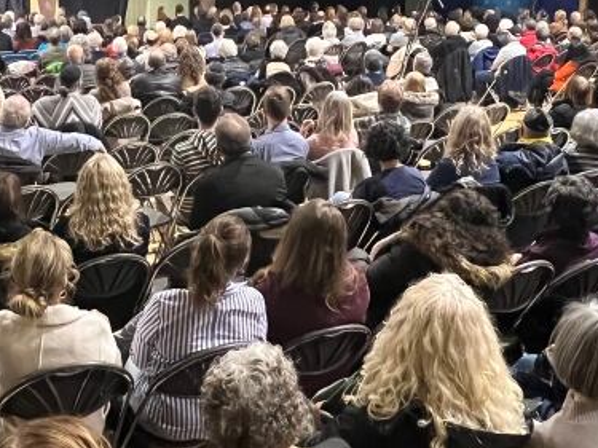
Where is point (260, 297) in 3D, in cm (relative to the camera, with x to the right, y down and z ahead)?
(-15, 28, 348)

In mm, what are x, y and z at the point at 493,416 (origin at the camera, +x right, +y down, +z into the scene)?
(534, 534, 2555)

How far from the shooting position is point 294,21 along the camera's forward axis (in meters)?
17.6

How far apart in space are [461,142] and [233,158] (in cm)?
140

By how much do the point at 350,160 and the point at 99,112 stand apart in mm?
2479

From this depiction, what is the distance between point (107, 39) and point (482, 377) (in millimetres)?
12654

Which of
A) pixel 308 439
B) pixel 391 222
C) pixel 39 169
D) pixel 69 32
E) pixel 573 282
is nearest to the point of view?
pixel 308 439

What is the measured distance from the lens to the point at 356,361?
370cm

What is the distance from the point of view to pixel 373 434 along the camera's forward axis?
8.30ft

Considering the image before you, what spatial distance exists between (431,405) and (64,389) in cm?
122

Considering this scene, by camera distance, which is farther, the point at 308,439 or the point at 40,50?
the point at 40,50

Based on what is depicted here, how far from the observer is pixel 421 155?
23.4 ft

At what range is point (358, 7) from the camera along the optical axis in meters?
22.4

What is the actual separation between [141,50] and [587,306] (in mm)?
10920

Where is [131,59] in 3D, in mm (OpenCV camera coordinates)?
(-2172, -2131, 11623)

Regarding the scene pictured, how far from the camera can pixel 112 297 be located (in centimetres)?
427

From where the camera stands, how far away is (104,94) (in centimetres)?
851

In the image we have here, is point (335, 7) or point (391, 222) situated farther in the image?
point (335, 7)

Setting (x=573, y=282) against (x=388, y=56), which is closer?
(x=573, y=282)

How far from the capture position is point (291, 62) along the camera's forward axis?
1323 cm

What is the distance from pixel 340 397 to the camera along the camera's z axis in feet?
10.6

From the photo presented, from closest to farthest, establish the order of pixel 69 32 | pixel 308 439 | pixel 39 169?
1. pixel 308 439
2. pixel 39 169
3. pixel 69 32

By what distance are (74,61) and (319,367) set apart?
7.20 meters
